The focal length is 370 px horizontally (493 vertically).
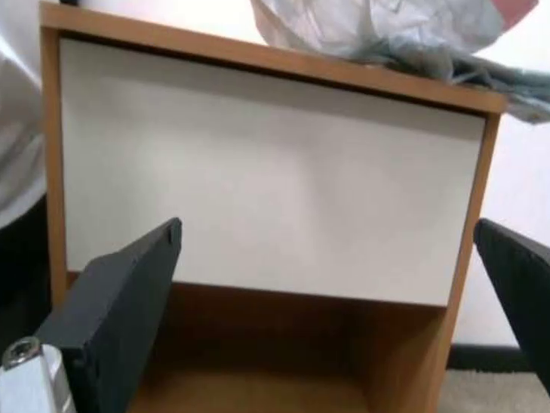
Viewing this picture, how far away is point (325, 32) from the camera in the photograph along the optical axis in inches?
12.42

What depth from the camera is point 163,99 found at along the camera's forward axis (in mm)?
316

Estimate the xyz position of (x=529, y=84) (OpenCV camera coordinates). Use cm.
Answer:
(24.3, -8.8, 34.0)

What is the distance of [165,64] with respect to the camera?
307 millimetres

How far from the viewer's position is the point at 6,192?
36.4cm

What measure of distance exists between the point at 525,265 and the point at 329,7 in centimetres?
25.6

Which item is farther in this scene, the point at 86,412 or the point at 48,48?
the point at 48,48

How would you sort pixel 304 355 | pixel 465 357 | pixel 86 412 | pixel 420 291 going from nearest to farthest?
pixel 86 412
pixel 420 291
pixel 304 355
pixel 465 357

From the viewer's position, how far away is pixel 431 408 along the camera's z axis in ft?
1.285

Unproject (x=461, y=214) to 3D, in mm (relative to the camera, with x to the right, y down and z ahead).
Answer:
(182, 6, 351)

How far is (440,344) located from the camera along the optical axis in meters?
0.376

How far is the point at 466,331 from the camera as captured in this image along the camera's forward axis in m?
0.815

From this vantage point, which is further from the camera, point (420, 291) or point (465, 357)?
point (465, 357)

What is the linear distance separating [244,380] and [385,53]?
1.401ft

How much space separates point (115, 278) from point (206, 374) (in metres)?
0.527

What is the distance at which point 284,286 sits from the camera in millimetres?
369

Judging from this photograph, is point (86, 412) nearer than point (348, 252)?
Yes

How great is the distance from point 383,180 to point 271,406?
33.5 cm

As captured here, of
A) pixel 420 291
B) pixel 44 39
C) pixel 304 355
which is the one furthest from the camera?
pixel 304 355

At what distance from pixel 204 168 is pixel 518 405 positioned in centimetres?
79.2

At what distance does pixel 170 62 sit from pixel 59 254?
17.0 cm

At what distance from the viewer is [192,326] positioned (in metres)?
0.661

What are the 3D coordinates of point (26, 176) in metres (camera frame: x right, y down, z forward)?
(-0.259, -0.023, 0.396)
